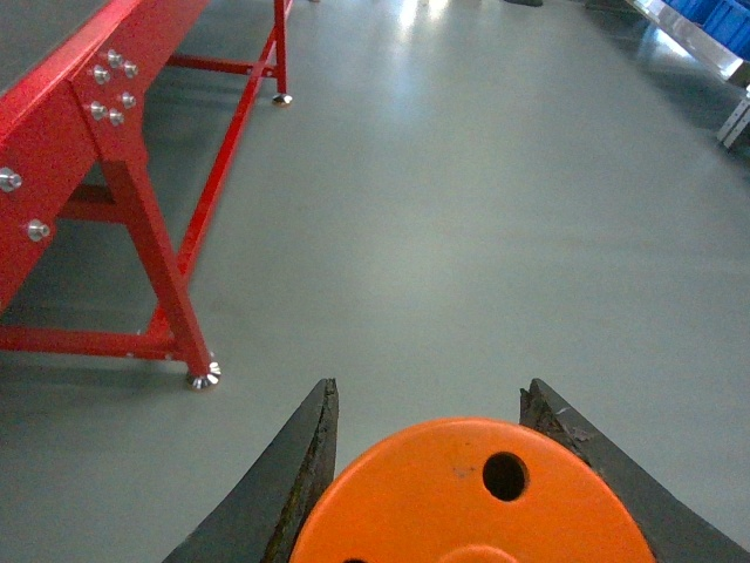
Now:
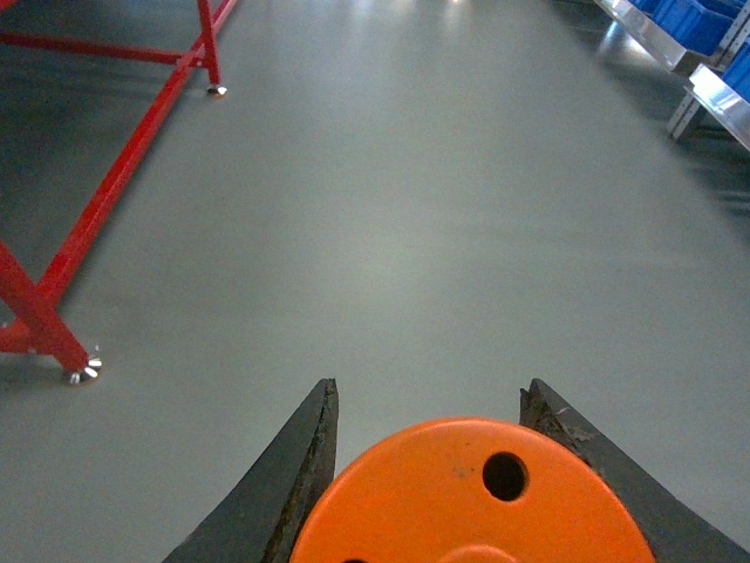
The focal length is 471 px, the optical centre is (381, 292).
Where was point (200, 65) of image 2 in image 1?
[270, 75]
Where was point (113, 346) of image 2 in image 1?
[225, 353]
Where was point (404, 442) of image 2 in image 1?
on the gripper
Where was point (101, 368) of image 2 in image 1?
[220, 374]
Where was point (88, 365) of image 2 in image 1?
[210, 370]
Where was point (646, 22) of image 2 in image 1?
[697, 33]
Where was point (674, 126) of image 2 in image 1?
[725, 134]
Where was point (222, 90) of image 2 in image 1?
[287, 99]
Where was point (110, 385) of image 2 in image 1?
[227, 390]
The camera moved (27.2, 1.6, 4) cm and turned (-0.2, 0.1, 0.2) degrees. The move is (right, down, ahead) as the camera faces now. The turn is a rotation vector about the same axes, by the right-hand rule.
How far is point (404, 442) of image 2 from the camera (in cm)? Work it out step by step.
In image 1: it moves with the camera, so can't triangulate
Depth by eye ≈ 7.1 cm
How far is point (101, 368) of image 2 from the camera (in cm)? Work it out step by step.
In image 1: (220, 374)
Lens distortion: small
Without the rotation = (220, 374) rotated by (0.2, -0.1, -0.2) degrees = (219, 373)
Shift in x = 219 − 101 = 118 px
Pixels from centre = 219 − 381 = -162 px
Depth = (focal length × move right − pixels from centre × move ahead) ÷ shift = (471 × 27.2 − (-162) × 4) ÷ 118 = (12811.2 − (-648)) ÷ 118 = 13459.2 ÷ 118 = 114.1 cm
